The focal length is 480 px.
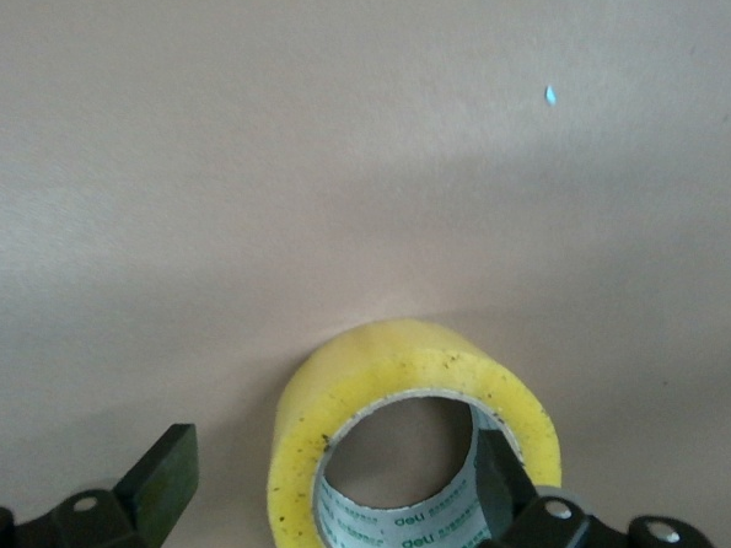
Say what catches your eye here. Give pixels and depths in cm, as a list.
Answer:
- tape (414, 449): 21.9 cm

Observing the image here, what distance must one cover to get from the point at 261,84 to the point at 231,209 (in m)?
0.05

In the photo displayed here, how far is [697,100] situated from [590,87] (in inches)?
2.10

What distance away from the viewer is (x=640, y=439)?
0.23 meters

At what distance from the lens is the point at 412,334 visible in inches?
7.29

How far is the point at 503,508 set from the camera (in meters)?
0.12

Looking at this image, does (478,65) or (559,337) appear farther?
(559,337)

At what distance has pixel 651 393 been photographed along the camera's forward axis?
231 millimetres

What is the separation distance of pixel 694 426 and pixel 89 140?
0.31 meters

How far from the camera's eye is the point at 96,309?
0.631 ft

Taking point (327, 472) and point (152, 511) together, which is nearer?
point (152, 511)

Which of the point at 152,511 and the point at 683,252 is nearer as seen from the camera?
the point at 152,511

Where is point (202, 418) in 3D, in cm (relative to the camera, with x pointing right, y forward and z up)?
(-7.0, 20.4, -6.2)

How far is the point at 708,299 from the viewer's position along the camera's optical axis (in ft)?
0.75

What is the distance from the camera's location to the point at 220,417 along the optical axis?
0.20 metres

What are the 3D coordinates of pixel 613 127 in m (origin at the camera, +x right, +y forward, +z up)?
(0.111, 0.212, 0.066)

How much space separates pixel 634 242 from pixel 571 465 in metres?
0.11

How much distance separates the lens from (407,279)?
0.21m
